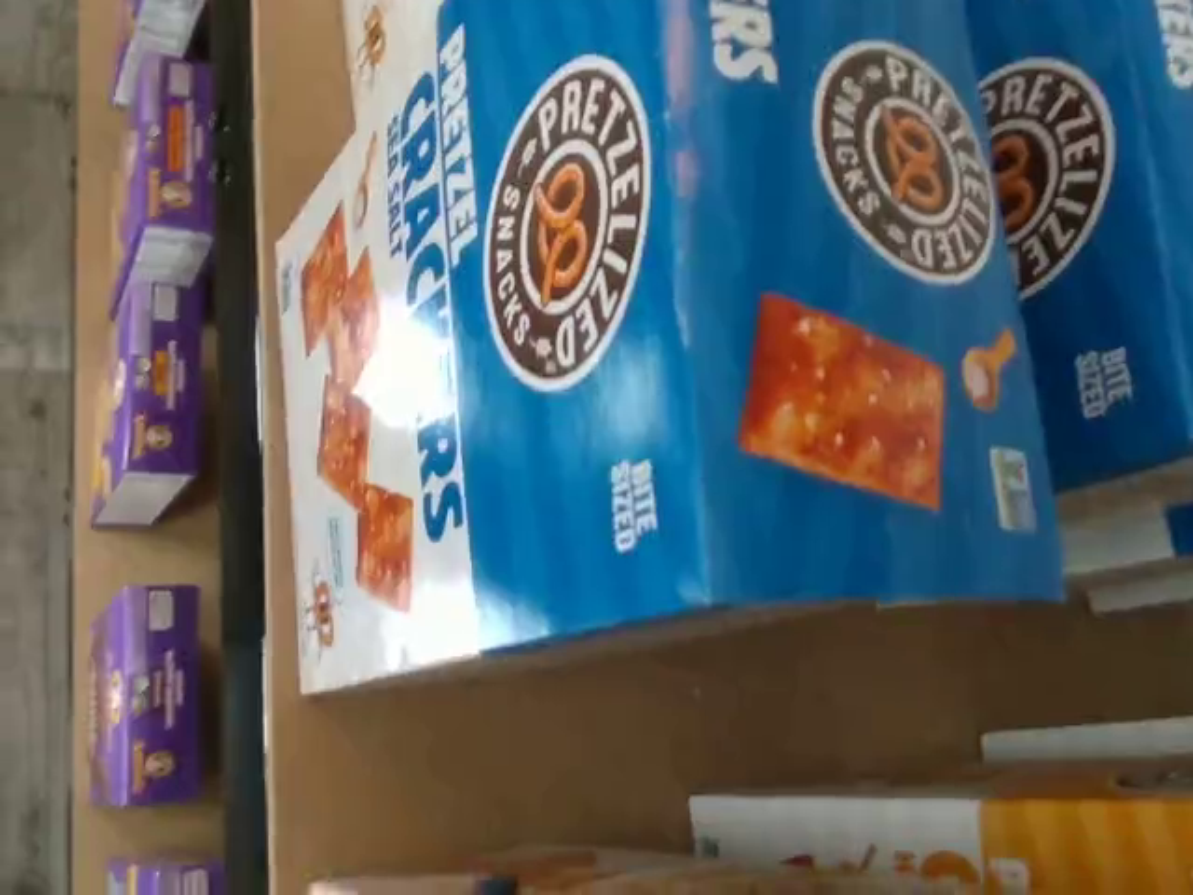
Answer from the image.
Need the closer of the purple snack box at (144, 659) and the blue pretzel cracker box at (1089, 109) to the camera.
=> blue pretzel cracker box
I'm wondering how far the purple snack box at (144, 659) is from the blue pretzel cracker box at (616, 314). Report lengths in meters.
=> 0.643
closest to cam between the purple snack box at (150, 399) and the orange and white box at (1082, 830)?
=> orange and white box
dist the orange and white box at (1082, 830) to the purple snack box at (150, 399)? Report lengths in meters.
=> 0.681
